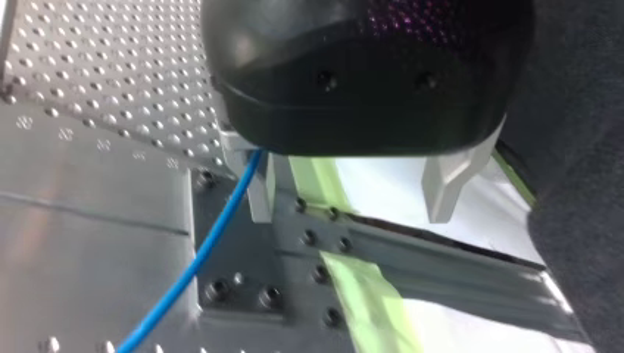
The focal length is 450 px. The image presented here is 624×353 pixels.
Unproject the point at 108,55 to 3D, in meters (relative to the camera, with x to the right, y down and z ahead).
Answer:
(-0.151, -0.098, 0.324)

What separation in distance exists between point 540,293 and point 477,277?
10.2 cm

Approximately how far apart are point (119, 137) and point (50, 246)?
0.092 m

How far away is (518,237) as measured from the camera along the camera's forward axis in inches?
20.77

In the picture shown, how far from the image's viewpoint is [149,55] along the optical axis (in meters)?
0.354

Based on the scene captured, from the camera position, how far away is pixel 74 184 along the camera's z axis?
0.229 meters

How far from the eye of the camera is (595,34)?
668mm

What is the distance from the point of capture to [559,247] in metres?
0.512

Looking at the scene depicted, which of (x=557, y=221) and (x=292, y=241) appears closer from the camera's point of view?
(x=292, y=241)

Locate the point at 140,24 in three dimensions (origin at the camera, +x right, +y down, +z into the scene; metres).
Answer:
(-0.150, -0.141, 0.381)

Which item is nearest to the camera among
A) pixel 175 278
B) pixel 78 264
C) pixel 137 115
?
pixel 78 264

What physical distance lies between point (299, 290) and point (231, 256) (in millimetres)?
46

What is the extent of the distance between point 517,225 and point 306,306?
1.300ft

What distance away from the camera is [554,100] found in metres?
0.712

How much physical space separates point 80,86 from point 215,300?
16.9cm

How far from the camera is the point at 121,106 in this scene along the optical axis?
0.293 m

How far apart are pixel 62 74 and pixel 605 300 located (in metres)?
0.511

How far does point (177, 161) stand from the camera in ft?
0.936

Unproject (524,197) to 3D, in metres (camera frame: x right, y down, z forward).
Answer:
(0.304, 0.011, 0.659)

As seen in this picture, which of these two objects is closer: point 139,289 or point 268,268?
point 139,289

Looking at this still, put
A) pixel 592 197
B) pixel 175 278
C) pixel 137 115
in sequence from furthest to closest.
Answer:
pixel 592 197
pixel 137 115
pixel 175 278

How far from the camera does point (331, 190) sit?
363 mm
